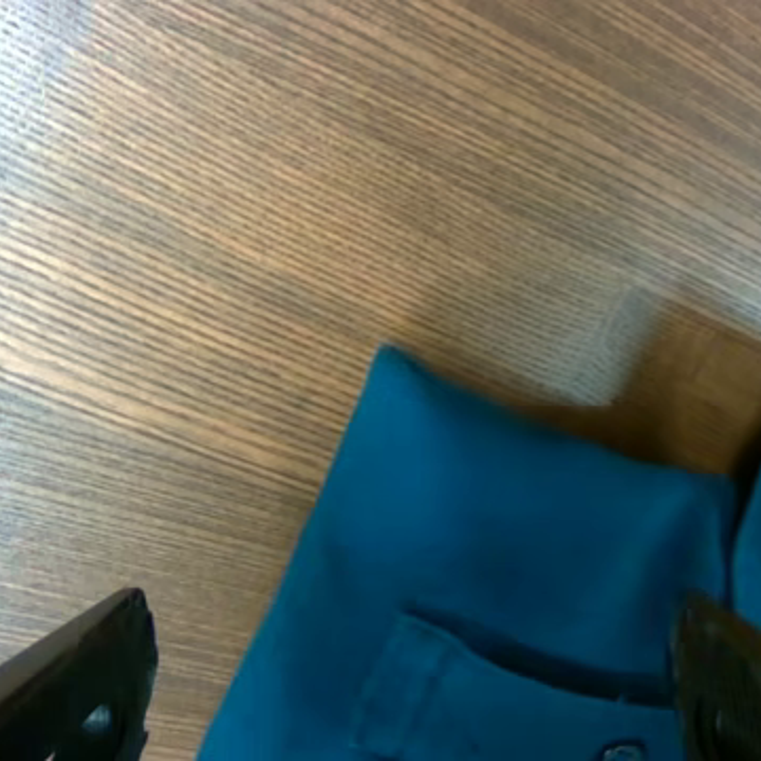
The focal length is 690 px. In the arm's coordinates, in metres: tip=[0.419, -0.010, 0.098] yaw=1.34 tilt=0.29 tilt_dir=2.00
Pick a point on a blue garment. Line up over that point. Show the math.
Blue garment: pixel (542, 614)
Spot straight below the gripper: (326, 394)
Gap right in the image ≈ 0.066 m
Gap up in the image ≈ -0.074 m
Image right, in the arm's axes = (cos(yaw), sin(yaw)) = (cos(1.34), sin(1.34)) = (0.229, 0.973)
Image up, in the arm's axes = (-sin(yaw), cos(yaw)) = (-0.973, 0.229)
Move = gap right × image right + gap up × image up = 0.066 × (0.229, 0.973) + (-0.074) × (-0.973, 0.229) = (0.087, 0.047) m
Goal = tip + move = (0.419, -0.010) + (0.087, 0.047) = (0.506, 0.037) m
Distance to move = √(0.087² + 0.047²) = 0.099 m
Lined up already (within 0.02 m)? 0.099 ≥ 0.02, so no
